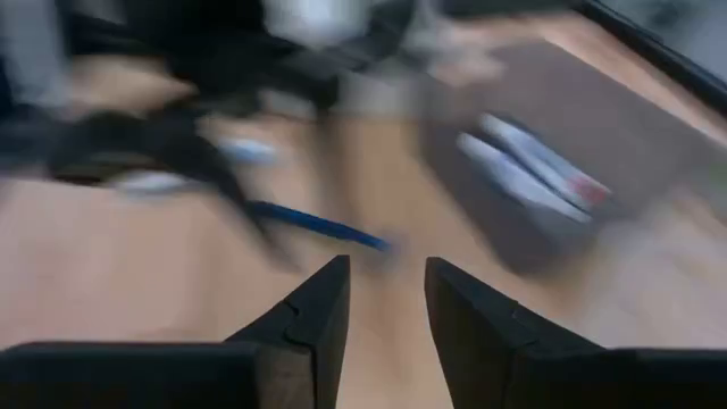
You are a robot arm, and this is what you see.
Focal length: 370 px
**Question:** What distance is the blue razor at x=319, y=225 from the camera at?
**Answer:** 289 mm

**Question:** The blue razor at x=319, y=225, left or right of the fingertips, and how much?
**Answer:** left by 43 mm

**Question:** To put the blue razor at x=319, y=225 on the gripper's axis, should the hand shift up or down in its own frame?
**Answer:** down

